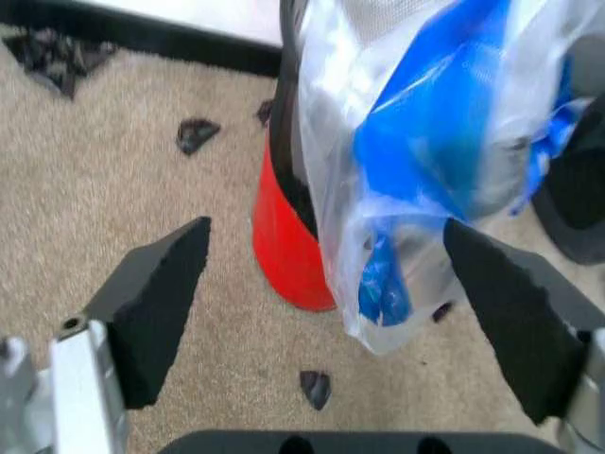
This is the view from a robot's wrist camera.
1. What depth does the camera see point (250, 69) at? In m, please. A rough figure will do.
about 0.55 m
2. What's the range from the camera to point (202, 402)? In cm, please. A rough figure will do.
about 35 cm
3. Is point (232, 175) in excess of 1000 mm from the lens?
no
